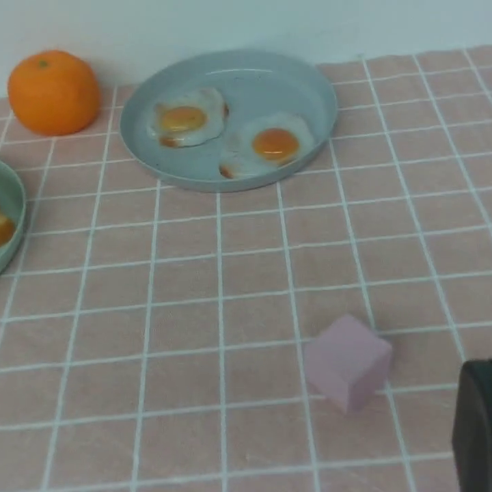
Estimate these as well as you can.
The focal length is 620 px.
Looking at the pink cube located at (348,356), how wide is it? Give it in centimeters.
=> approx. 4.7 centimeters
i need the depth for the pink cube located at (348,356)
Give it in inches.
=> approx. 13.1 inches
